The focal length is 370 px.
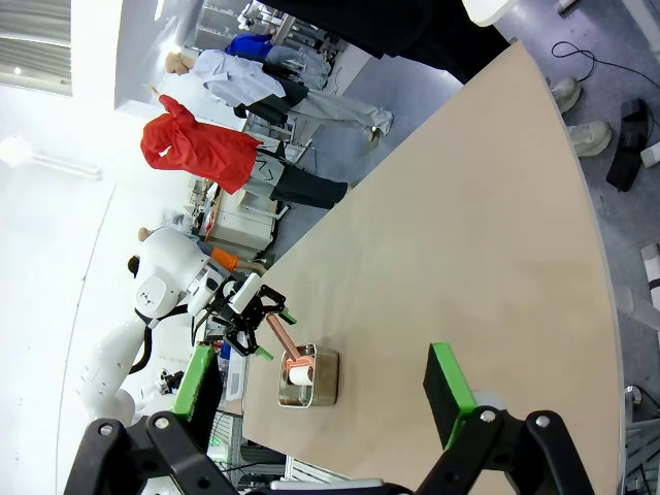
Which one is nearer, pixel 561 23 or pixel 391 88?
pixel 561 23

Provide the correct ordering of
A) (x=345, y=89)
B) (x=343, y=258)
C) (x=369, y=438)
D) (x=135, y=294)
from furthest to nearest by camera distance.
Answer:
(x=345, y=89), (x=343, y=258), (x=135, y=294), (x=369, y=438)

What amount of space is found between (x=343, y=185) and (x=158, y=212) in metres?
3.310

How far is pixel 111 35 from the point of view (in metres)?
2.834

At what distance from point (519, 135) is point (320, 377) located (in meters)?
0.513

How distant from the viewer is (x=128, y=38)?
3040mm

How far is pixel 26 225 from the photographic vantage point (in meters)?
3.726

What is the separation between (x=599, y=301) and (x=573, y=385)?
0.081 m

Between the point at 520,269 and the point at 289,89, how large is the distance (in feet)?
7.371

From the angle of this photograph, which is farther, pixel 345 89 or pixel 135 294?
pixel 345 89

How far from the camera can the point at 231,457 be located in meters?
1.862

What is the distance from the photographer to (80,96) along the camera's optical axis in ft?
11.525

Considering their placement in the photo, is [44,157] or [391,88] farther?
[44,157]

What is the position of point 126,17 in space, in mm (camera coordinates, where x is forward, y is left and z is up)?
(2736, 2007, 2335)

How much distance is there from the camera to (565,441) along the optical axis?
0.077 metres

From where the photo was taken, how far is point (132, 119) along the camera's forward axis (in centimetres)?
396.8

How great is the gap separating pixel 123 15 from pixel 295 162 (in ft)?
8.526

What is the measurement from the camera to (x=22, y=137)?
3678mm

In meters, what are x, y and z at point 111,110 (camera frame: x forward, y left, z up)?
(3.795, 2.685, 1.766)

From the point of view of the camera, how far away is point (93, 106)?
12.063 ft

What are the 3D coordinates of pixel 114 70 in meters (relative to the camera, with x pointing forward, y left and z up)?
(3.257, 2.363, 2.017)

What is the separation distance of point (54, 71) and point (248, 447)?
460.3 centimetres

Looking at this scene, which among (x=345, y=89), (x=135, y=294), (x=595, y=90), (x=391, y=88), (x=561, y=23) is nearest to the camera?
(x=135, y=294)
